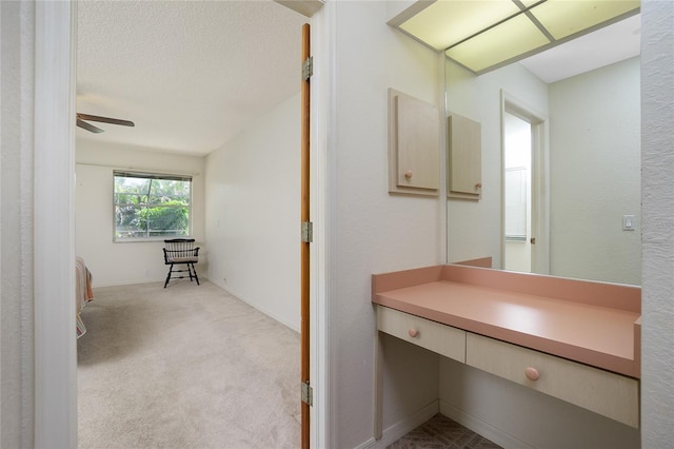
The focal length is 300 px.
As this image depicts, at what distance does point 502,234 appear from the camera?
1.59 meters

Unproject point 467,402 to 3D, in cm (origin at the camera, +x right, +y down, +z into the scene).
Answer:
(73, 99, 165)

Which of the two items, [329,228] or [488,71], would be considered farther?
[488,71]

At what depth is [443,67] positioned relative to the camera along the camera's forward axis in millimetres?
1751

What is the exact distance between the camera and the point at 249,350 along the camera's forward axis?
261 cm

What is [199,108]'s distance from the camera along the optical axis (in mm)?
3469

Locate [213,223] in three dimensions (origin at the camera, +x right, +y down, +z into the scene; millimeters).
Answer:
(-2308, -10, 5527)

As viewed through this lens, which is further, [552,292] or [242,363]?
[242,363]

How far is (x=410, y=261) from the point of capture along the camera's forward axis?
1.60 meters

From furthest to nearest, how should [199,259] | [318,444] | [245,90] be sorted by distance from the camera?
[199,259], [245,90], [318,444]

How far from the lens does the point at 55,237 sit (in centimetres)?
73

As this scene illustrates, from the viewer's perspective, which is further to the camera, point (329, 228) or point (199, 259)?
point (199, 259)

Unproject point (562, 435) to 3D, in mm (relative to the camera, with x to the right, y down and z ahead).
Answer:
(1001, 935, 1312)

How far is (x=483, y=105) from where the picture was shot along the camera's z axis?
1.68 metres

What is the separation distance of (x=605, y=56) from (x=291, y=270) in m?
2.75

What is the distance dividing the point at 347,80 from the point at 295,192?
5.96ft

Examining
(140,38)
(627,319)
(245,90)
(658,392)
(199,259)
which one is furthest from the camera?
(199,259)

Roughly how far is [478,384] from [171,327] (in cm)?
302

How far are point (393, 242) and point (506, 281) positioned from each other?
0.60 meters

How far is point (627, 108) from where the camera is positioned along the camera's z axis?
3.78 ft

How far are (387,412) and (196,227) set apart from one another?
549 centimetres

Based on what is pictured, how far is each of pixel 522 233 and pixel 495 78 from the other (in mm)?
857

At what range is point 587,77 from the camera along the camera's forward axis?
128 cm
